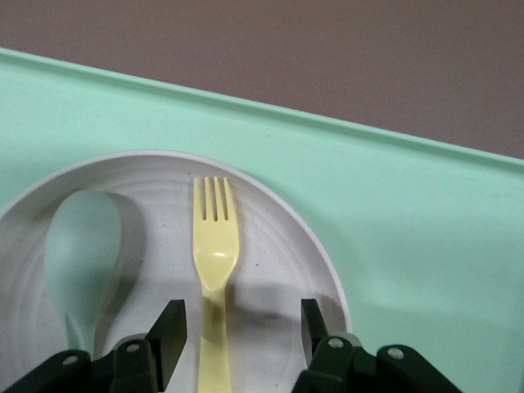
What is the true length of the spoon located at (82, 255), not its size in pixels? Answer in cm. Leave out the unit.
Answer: 7.2
